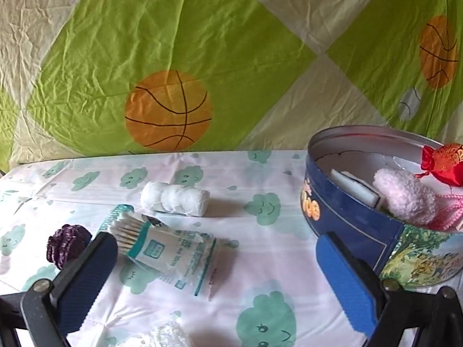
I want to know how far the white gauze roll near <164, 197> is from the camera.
Approximately 10.9 inches.
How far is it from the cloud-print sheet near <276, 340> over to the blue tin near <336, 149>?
Approximately 12.0 inches.
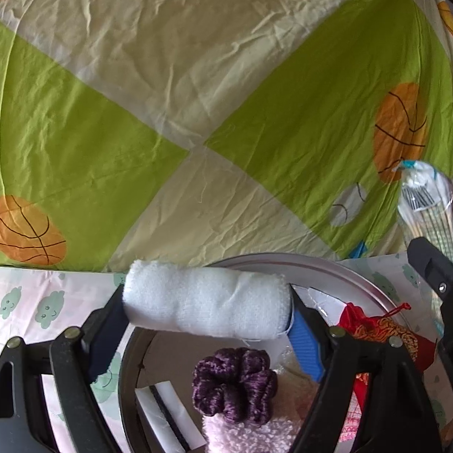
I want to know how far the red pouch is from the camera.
Approximately 5.6 inches.
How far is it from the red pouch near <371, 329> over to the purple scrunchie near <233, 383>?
Approximately 5.4 inches.
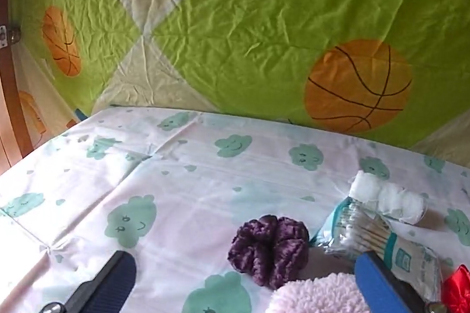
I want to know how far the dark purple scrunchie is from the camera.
Approximately 6.9 inches.
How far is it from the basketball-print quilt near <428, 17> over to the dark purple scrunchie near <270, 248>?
Approximately 12.9 inches.
